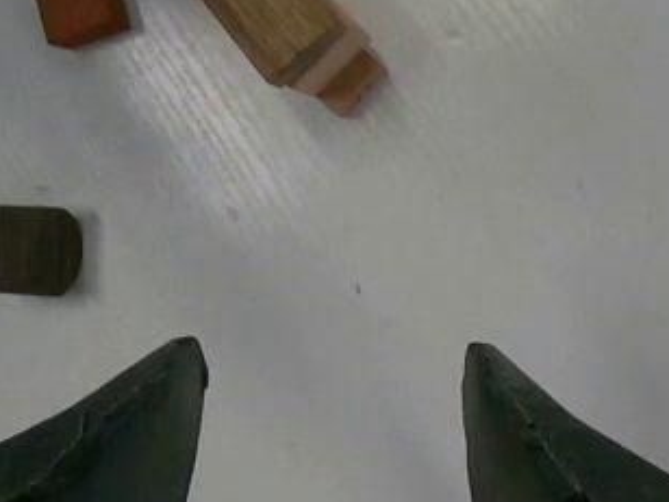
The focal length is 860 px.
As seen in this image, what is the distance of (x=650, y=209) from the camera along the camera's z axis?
0.975 ft

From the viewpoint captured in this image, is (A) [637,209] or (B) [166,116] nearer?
(A) [637,209]

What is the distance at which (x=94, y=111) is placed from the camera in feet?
1.127

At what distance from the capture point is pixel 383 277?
1.056 ft

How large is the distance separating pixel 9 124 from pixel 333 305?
0.153m

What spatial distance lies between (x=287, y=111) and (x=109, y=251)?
0.305ft

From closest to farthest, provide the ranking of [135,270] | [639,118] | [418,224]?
[639,118] < [418,224] < [135,270]

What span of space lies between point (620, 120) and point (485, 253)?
6.7 centimetres

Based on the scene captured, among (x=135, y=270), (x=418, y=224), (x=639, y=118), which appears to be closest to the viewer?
(x=639, y=118)

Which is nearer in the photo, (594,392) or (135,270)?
(594,392)

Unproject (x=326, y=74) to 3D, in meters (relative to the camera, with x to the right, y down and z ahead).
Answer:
(-0.002, -0.060, 0.292)

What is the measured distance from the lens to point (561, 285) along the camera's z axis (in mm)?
307

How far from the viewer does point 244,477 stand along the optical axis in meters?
0.342

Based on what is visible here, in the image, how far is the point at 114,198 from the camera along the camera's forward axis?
34.5 centimetres

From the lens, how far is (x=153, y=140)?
33.9cm

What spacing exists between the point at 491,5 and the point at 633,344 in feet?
0.432

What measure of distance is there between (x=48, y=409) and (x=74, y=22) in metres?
0.158

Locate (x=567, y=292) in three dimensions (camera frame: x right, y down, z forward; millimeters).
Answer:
(85, 15, 306)

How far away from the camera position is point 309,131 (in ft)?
1.061

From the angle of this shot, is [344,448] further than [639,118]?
Yes

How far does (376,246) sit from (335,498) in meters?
0.101

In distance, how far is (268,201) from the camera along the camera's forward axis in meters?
0.330

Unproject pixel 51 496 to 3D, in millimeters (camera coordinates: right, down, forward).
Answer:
(-28, 24, 84)
